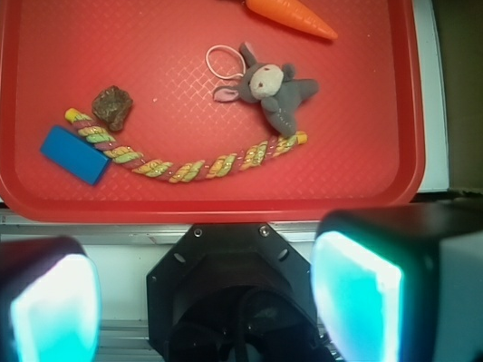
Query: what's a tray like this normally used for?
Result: Carrying or holding items
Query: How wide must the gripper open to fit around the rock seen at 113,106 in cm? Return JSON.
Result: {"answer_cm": 3.3}
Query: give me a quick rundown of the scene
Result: A tray holds a small plush animal, a twisted rope-like stick, a brown rock-like lump, a block and a carrot-shaped item at the top edge. Dark gripper hardware with two glowing pads is in the foreground.
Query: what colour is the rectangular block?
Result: Blue
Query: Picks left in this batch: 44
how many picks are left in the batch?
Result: There are 44 picks left in the batch.
